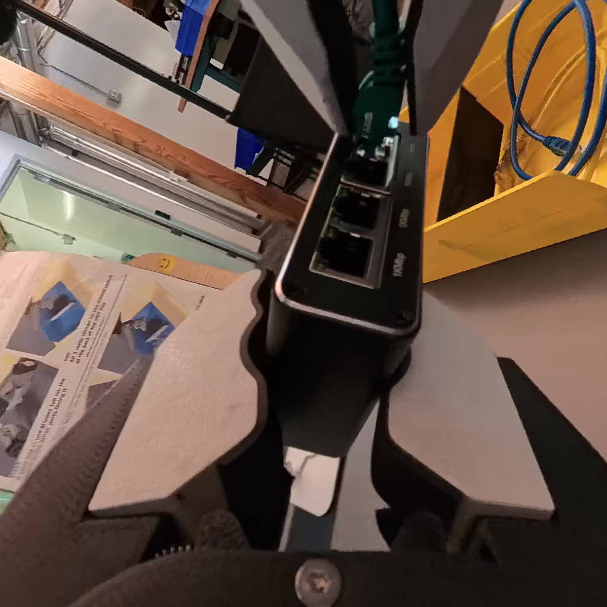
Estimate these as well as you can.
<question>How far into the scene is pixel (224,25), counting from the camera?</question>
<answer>Close to 225 cm.</answer>
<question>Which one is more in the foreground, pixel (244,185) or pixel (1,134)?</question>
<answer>Pixel (244,185) sits closer.</answer>
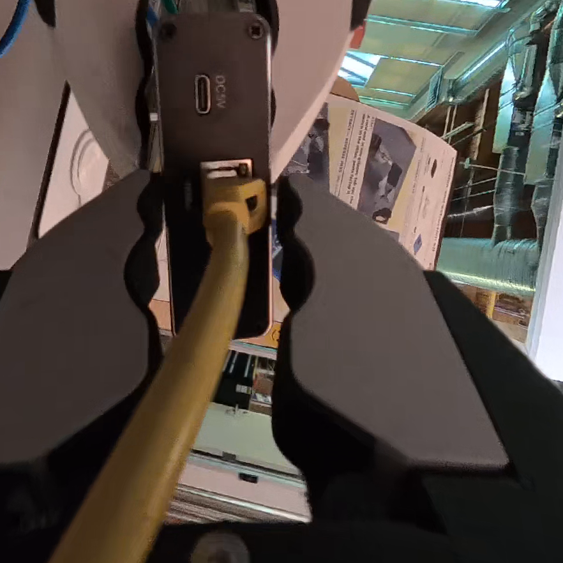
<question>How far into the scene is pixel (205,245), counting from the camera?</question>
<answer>Close to 13 cm.</answer>
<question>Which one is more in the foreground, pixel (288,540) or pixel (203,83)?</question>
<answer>Pixel (288,540) sits closer.</answer>
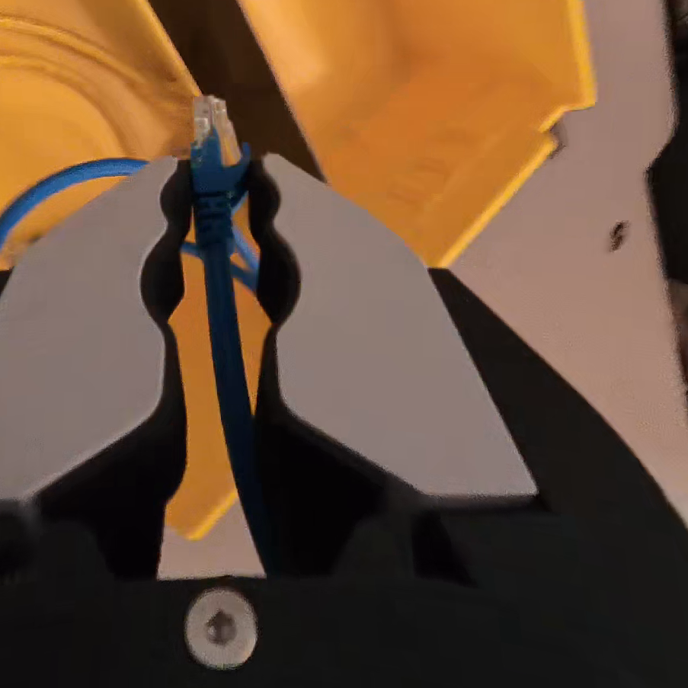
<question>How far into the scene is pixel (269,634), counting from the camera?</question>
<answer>Close to 6 cm.</answer>
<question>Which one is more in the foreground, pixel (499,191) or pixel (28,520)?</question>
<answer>Pixel (28,520) sits closer.</answer>
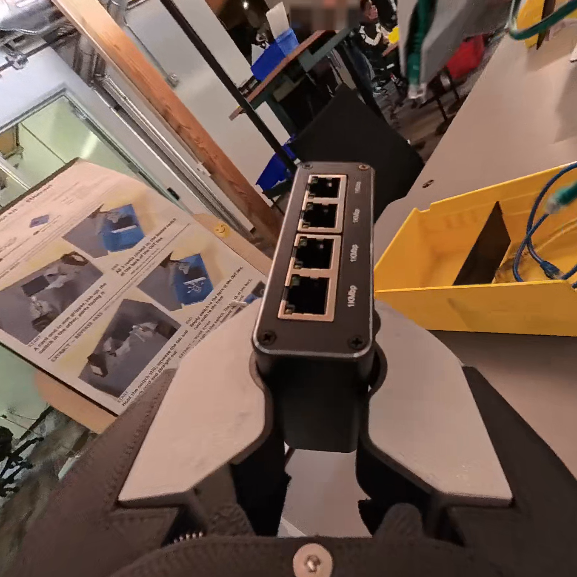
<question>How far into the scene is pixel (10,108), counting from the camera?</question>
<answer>Close to 356 cm.</answer>
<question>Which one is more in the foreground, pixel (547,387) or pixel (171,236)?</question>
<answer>Pixel (547,387) sits closer.</answer>
